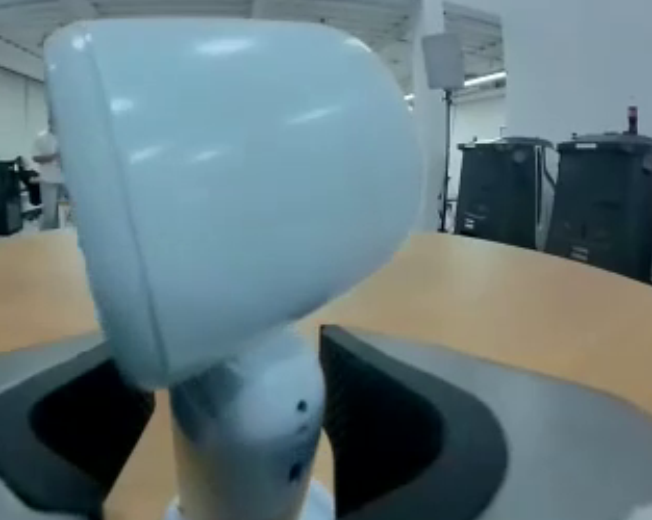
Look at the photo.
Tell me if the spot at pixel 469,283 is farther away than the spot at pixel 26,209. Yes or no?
No
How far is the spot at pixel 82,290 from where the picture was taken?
26.9 cm
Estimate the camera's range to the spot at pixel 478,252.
54.7 cm
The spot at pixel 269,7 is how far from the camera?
236.3 cm
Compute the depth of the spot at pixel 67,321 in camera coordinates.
21.6 cm
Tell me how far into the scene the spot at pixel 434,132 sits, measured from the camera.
233.3 cm
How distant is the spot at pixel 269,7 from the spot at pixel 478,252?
308.2 cm
